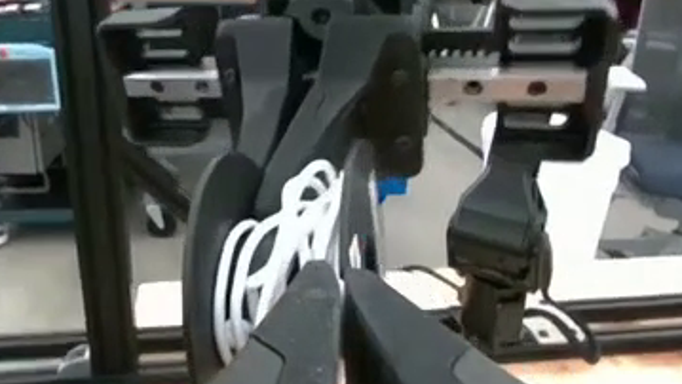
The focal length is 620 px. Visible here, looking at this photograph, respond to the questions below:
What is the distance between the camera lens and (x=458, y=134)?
3.755 metres

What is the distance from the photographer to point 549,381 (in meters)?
0.585

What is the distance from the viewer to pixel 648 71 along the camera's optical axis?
2.151 m

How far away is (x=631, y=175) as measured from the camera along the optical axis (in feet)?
6.596

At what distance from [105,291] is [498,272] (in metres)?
0.341

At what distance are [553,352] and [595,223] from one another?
133.3cm

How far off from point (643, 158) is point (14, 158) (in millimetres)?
2208

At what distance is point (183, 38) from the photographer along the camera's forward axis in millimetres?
228

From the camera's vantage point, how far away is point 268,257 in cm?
14.2

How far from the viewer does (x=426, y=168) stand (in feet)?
10.550

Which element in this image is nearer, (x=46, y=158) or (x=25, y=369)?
(x=25, y=369)

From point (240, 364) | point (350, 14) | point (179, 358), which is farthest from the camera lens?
point (179, 358)

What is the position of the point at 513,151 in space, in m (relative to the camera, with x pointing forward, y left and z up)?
(0.223, -0.060, 0.014)

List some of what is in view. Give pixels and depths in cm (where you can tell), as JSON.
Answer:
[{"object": "reel", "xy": [223, 267], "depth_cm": 13.8}, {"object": "white cord", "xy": [284, 248]}]

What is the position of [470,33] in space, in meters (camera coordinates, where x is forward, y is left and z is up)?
(0.206, -0.042, 0.052)

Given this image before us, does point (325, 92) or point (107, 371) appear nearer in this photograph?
point (325, 92)

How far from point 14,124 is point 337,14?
2351mm

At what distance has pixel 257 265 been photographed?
141mm
